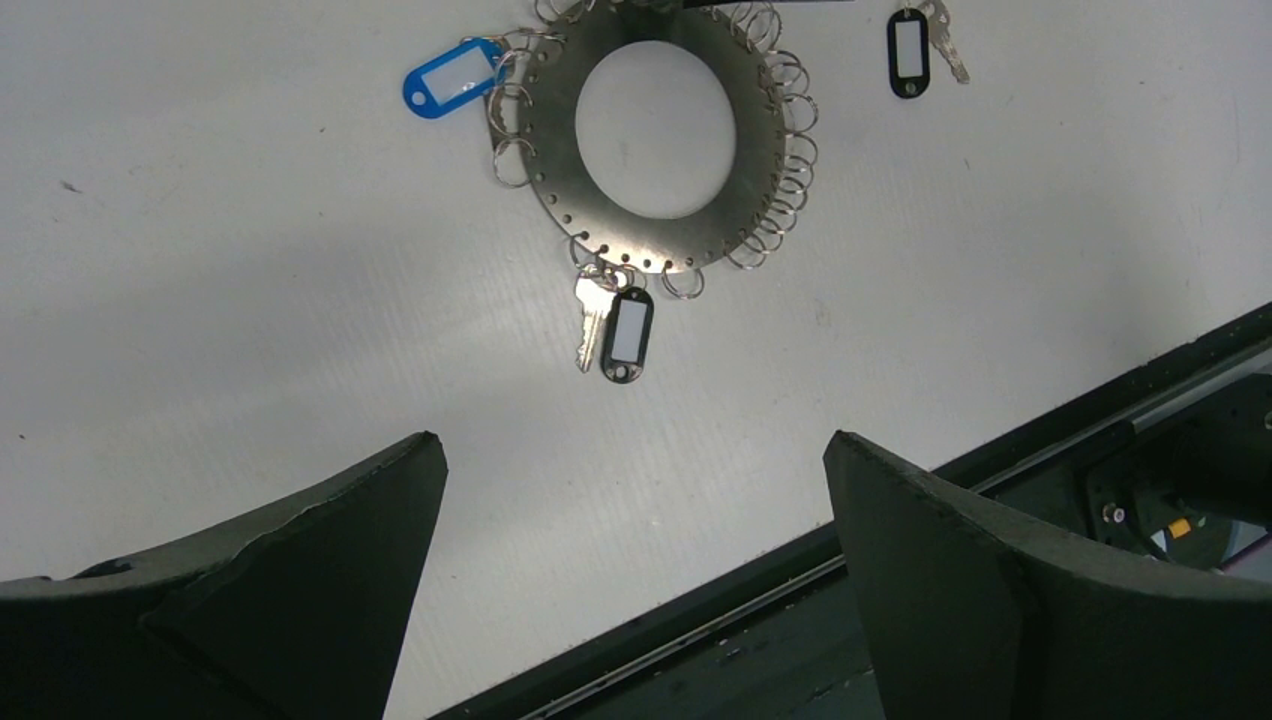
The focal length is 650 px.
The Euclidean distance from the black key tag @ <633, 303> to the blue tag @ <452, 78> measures 0.13 m.
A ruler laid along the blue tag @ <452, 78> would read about 0.05 m.
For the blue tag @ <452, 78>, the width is 0.02 m.
